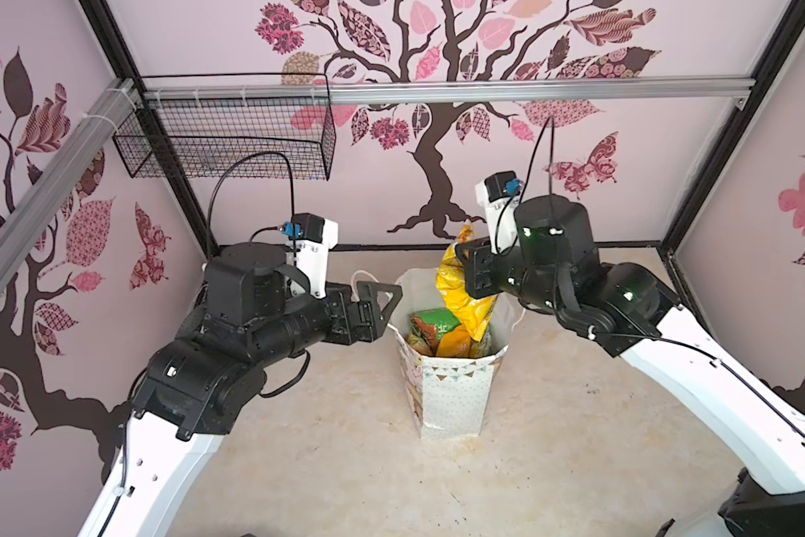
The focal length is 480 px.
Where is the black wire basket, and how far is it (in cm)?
(278, 129), 109.3 cm
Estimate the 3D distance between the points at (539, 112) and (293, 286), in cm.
70.3
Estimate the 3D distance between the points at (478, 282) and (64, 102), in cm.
72.4
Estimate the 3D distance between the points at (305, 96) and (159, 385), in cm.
69.6
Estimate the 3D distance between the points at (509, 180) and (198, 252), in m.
0.961
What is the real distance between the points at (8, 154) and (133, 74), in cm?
31.7
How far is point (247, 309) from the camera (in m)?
0.432
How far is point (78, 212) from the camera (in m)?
0.802
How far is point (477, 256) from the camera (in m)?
0.569
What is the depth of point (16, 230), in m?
0.648
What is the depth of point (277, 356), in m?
0.487
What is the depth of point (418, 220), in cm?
122.1
